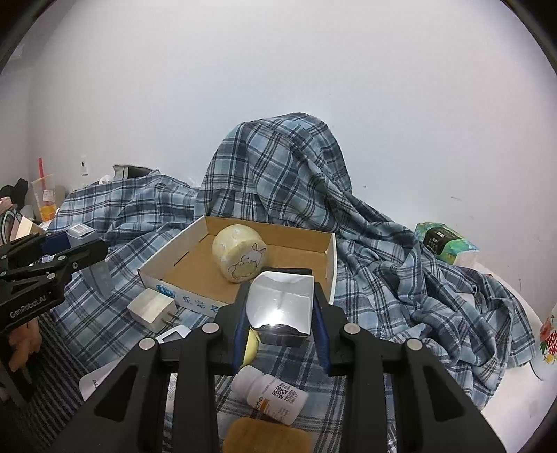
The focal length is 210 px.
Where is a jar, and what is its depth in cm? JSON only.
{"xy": [240, 256], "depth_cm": 26.7}
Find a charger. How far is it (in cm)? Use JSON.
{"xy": [152, 308], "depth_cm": 20.5}
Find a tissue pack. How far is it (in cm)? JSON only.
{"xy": [446, 242], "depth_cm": 31.4}
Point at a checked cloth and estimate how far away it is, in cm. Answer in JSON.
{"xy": [400, 279], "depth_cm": 24.3}
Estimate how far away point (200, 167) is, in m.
0.531
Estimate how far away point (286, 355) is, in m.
0.191
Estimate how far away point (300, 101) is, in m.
0.407
